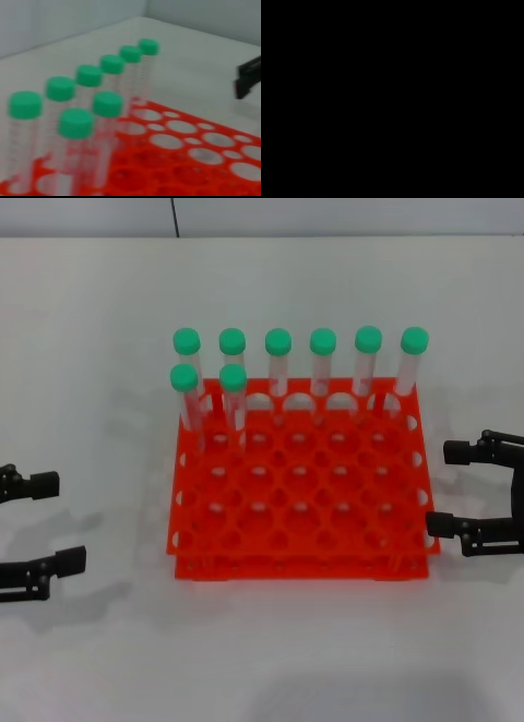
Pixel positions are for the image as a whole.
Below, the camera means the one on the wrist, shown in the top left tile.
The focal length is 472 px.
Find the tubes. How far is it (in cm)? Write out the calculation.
Position in the image: (77, 125)
Opposite edges: (52, 158), (82, 164)
Size in the image = sqrt((82 - 52)**2 + (164 - 158)**2) = 31 px
Actual size ~ 1.9 cm
Depth = focal length * actual size / size in the image = 472 * 1.9 / 31 = 28.9 cm
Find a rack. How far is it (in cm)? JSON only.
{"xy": [257, 164], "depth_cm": 40.0}
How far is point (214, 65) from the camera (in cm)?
78.7
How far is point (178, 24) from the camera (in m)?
1.006
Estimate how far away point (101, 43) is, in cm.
80.2
